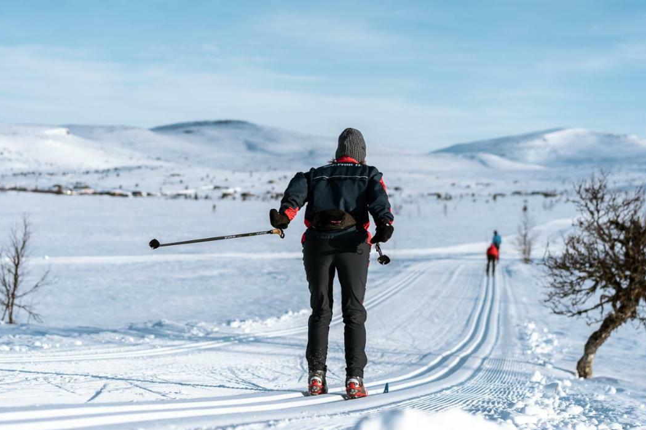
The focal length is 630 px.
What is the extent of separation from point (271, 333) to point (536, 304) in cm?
1237

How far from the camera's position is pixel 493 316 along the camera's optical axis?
1663 cm

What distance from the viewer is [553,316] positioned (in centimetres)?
1939

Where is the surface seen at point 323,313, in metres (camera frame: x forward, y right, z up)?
(4.92, 0.01, -0.77)

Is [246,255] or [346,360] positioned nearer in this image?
[346,360]

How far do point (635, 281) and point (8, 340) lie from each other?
10219mm

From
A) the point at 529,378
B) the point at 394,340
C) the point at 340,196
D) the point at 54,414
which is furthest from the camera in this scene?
the point at 394,340

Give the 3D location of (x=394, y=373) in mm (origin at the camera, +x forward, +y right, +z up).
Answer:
(7430, 853, -1884)

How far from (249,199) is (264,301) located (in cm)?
5481

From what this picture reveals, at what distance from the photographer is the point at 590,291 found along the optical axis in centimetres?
1158

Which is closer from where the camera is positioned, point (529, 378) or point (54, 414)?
point (54, 414)

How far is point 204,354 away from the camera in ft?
26.9

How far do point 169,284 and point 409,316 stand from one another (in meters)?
10.7

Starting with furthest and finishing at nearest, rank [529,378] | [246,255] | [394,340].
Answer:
[246,255] → [394,340] → [529,378]

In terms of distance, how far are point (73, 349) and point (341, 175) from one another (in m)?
4.82

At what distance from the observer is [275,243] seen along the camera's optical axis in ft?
135

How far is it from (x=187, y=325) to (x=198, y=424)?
862cm

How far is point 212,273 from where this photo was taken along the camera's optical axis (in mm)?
25902

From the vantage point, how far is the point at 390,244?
4357 centimetres

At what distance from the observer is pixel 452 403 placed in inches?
200

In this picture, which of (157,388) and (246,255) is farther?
(246,255)

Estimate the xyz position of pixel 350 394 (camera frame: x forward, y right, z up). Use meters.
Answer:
(4.77, 0.21, -1.36)

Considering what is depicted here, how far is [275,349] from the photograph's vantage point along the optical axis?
9.41 metres
